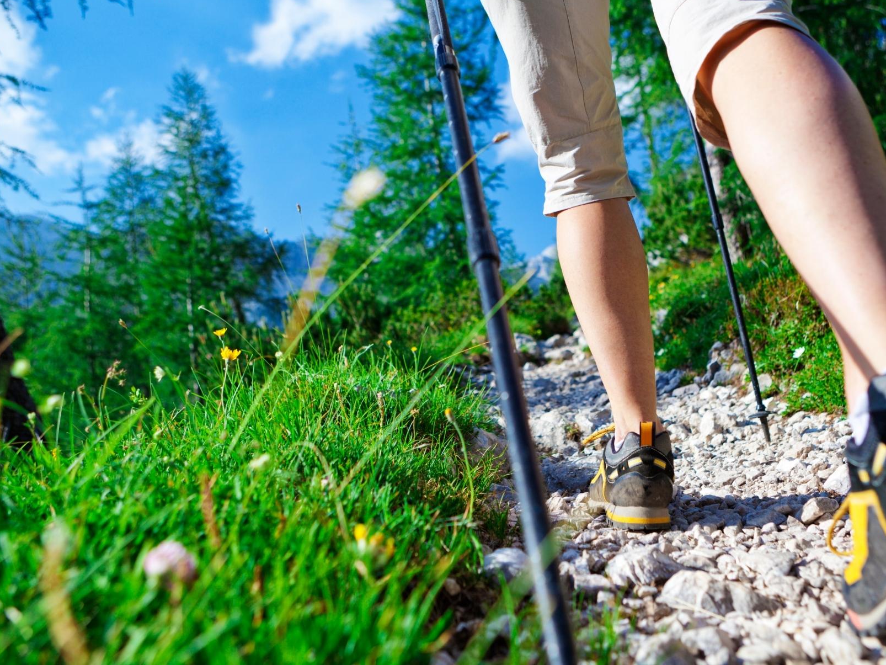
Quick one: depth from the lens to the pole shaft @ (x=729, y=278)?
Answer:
103.7 centimetres.
